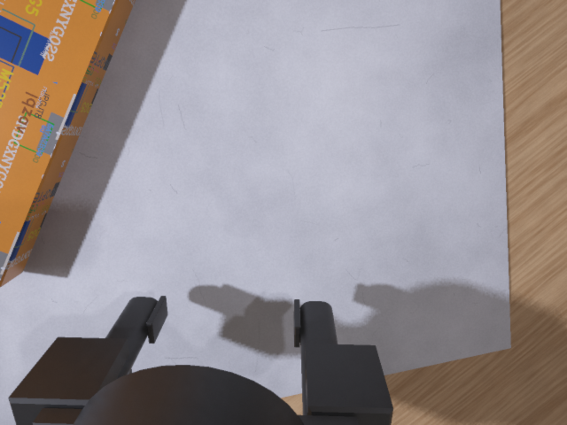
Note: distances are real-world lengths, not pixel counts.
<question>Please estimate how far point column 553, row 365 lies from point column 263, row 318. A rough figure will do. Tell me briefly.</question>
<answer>Best guess: 0.18 m.</answer>
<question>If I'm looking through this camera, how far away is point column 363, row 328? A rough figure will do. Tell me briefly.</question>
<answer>The camera is 0.22 m from point column 363, row 328.</answer>
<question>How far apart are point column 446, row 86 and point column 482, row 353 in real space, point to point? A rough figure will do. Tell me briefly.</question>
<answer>I'd say 0.15 m.</answer>
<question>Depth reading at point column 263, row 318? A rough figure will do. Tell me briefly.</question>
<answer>Approximately 0.21 m.</answer>
